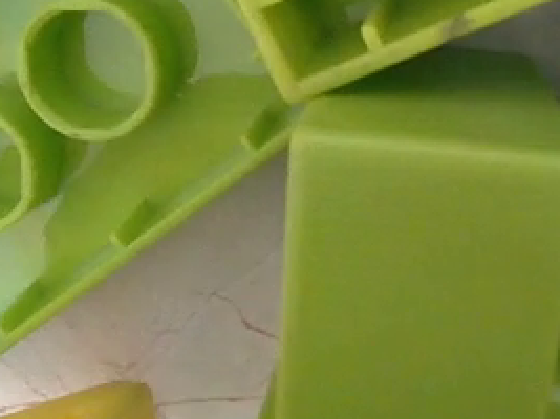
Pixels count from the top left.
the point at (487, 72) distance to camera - 2.7 inches
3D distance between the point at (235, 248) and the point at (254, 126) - 0.8 inches
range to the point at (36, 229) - 3.7 inches
